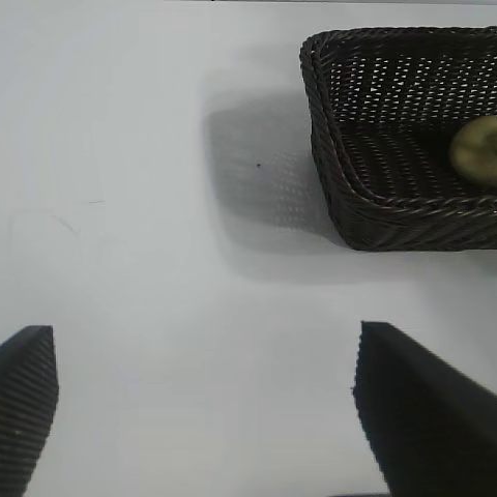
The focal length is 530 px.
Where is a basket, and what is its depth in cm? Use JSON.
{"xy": [329, 124], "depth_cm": 39.4}
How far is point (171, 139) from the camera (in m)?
0.51
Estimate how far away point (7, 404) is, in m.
0.09
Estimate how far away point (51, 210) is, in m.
0.45
